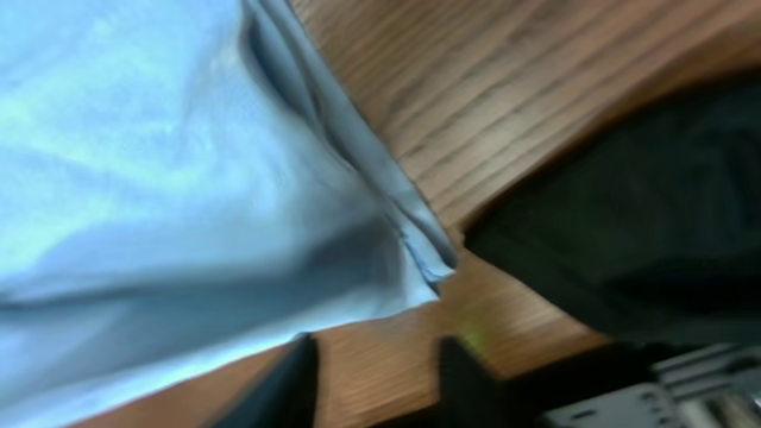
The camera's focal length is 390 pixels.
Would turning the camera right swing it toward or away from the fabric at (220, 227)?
away from
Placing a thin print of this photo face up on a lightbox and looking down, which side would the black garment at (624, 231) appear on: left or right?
right
